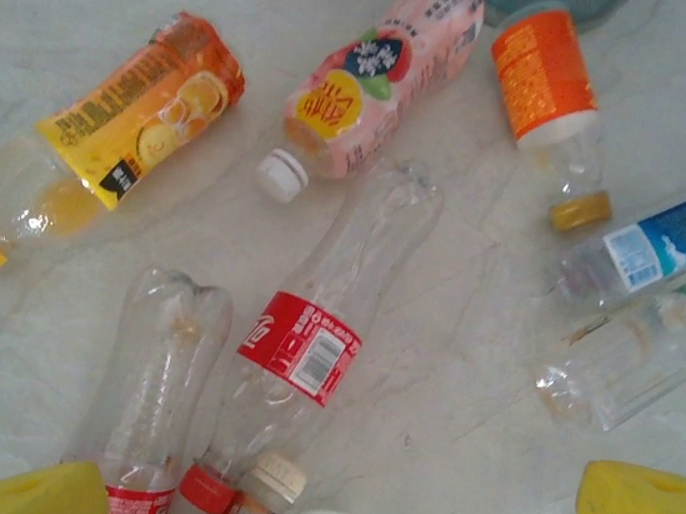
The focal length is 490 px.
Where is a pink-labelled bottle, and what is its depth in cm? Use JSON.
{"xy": [174, 325], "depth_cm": 27.6}
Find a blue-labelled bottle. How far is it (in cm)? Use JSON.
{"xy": [607, 268], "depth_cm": 32.5}
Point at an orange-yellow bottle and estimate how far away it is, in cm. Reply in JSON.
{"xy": [63, 174], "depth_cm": 27.9}
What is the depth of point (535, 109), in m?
0.342
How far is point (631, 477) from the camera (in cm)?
8.0
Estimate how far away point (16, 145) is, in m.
0.276
